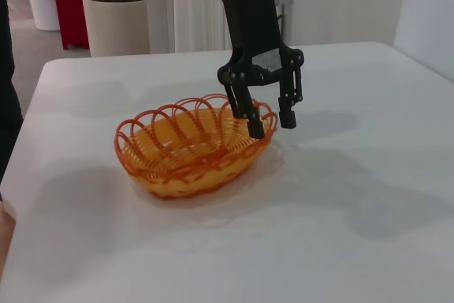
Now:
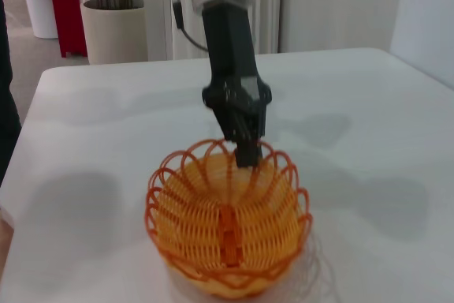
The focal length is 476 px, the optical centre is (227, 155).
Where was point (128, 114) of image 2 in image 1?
[131, 106]
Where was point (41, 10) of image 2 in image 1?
[43, 2]
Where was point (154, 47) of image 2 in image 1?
[157, 40]
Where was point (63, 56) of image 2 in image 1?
[65, 48]
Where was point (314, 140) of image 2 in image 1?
[317, 134]
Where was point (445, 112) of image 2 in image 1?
[449, 107]
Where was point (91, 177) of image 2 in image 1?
[93, 169]
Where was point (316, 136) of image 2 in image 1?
[319, 130]
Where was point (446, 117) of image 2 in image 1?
[450, 112]
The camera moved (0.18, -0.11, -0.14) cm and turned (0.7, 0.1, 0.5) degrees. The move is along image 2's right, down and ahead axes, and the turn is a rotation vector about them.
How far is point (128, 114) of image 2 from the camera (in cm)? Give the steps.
Match in image 1: (131, 106)
Lens distortion: small
With the camera's turn undone = (131, 106) rotated by (-0.7, -0.1, -0.5) degrees = (130, 113)
Disparity in x = 130 - 128 = 2 px, too small to triangulate
Depth ≈ 60.1 cm
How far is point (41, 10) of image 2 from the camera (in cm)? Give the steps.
Match in image 1: (43, 2)
Lens distortion: small
With the camera's turn undone = (43, 2) rotated by (-0.7, -0.1, -0.5) degrees = (41, 10)
Disparity in x = 41 - 41 = 0 px, too small to triangulate
Depth ≈ 280.5 cm
